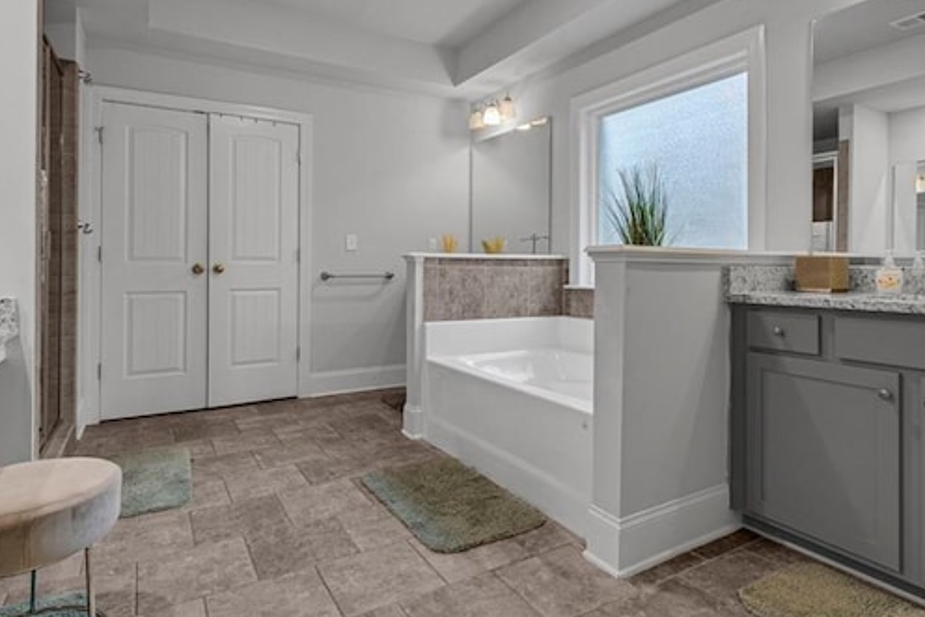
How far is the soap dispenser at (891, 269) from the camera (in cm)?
216.8
